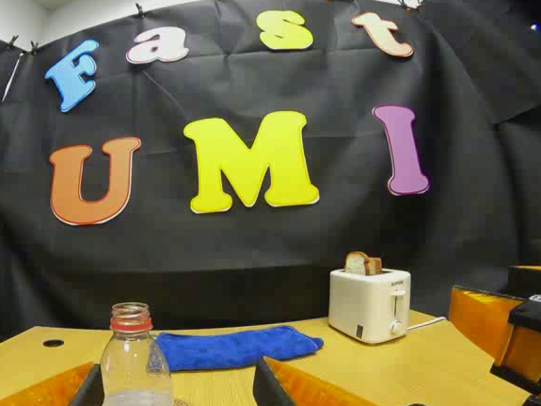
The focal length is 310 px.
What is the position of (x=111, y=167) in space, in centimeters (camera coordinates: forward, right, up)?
(68.3, -39.4, 11.5)

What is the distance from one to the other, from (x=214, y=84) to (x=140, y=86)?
0.21m

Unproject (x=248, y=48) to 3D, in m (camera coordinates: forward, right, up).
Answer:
(0.817, -0.027, 0.538)

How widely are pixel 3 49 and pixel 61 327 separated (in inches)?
47.73

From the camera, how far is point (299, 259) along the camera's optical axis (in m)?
0.72

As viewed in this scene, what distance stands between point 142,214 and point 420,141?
855mm

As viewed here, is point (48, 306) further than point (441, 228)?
No

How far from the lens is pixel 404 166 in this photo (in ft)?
2.75

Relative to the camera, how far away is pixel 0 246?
598 mm

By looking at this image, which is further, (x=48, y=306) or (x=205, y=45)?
(x=205, y=45)

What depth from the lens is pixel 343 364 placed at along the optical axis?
16.90 inches

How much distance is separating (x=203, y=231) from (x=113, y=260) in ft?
0.77

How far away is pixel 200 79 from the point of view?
76.1 centimetres

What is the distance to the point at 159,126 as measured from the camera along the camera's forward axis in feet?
2.36

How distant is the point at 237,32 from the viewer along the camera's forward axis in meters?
0.83

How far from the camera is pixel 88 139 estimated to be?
0.70 m

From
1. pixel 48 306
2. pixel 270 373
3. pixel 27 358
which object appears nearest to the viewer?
pixel 270 373

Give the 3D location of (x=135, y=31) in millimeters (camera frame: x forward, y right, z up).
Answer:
(798, -386, 686)

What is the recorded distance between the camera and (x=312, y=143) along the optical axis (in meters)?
0.79

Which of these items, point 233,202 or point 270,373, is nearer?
point 270,373

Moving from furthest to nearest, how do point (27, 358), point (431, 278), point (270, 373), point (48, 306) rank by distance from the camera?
1. point (431, 278)
2. point (48, 306)
3. point (27, 358)
4. point (270, 373)

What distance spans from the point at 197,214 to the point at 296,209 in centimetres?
24.4

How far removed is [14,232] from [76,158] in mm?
304
